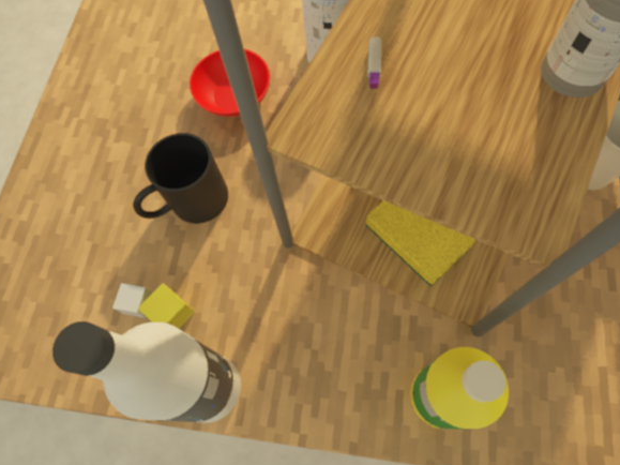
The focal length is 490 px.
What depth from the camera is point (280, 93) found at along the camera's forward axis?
717 mm

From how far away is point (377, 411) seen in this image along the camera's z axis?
1.787ft

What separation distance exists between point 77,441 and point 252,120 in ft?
4.123

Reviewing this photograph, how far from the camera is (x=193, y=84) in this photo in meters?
0.694

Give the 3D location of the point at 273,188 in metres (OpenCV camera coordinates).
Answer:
(-0.035, -0.043, 0.471)

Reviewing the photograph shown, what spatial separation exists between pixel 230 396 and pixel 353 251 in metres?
0.224

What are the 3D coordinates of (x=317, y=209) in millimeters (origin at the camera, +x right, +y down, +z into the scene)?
(10, -30, 634)

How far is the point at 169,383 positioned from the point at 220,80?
49.4 cm

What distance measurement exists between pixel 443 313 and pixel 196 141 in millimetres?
363

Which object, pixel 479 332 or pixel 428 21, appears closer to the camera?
pixel 428 21

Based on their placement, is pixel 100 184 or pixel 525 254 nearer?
pixel 525 254

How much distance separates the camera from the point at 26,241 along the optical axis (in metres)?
0.652

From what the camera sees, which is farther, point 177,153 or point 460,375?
point 177,153

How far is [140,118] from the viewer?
2.350ft

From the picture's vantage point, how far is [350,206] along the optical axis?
0.633m

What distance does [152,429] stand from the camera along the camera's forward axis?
129.0 centimetres

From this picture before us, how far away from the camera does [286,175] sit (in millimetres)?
665
